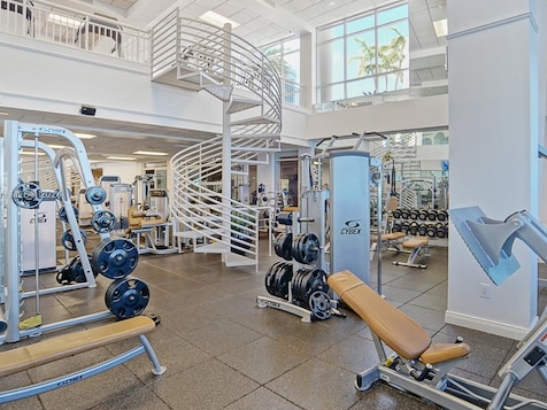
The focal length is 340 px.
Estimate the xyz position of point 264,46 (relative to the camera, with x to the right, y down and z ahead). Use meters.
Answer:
(-0.31, -5.98, 12.79)

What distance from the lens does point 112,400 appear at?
237cm

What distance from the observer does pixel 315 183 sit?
493 centimetres

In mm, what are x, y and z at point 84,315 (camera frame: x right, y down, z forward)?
(-2156, 1256, 4035)

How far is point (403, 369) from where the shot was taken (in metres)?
2.42

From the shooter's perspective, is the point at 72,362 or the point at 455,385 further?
the point at 72,362

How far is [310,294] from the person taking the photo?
3735 mm

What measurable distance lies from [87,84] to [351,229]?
5169mm

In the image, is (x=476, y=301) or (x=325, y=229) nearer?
(x=476, y=301)

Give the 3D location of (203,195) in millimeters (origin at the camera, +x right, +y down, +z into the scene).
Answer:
(-1289, -180, 6454)

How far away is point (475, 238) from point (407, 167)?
8.33m

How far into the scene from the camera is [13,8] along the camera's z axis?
24.2ft

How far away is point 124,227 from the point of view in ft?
17.5

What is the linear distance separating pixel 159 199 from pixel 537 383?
848cm

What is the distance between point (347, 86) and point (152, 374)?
10088mm

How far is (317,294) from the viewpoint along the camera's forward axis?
3709mm

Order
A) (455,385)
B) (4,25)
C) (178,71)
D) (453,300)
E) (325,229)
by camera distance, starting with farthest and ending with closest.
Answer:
(4,25), (178,71), (325,229), (453,300), (455,385)

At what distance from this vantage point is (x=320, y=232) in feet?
13.4

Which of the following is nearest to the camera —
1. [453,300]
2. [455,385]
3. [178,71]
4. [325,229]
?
[455,385]

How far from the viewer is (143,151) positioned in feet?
36.6

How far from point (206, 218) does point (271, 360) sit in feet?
12.9

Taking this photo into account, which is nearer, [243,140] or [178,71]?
[178,71]

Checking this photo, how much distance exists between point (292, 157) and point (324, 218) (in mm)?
9004
